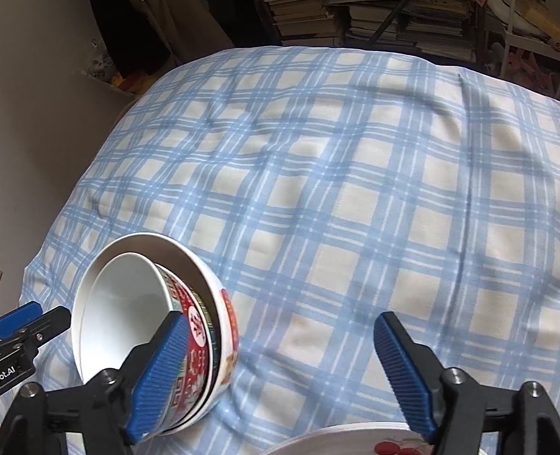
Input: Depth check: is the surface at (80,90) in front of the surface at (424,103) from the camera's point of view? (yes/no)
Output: no
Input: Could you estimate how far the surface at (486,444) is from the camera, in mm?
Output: 115
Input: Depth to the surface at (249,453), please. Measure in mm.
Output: 161
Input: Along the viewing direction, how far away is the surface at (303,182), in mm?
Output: 233
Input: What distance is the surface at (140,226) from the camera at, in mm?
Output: 268
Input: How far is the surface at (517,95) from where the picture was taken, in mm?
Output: 217
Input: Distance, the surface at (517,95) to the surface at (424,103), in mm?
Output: 118
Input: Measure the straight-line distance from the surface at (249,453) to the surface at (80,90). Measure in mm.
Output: 1234
